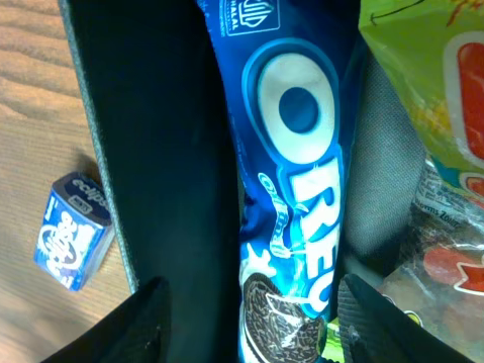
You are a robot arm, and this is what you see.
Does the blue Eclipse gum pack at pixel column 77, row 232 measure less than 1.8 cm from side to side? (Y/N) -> N
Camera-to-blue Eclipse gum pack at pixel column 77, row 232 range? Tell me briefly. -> 18.2 cm from the camera.
